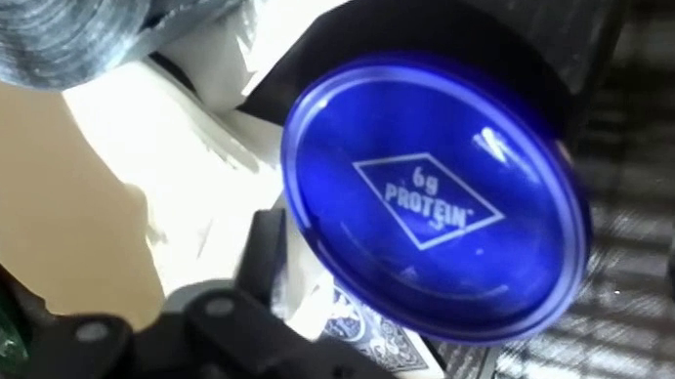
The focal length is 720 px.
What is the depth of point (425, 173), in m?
0.19
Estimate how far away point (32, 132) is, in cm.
28.1
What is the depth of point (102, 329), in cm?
10.7
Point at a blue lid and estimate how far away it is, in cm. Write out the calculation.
Location: (437, 205)
Edge pixels: (303, 95), (570, 302)
Apparent size = sqrt((570 - 303)^2 + (302 - 95)^2) = 338 px
True size: about 9.0 cm
Distance = focal length * true size / apparent size = 720 * 9.0 / 338 = 19.2 cm
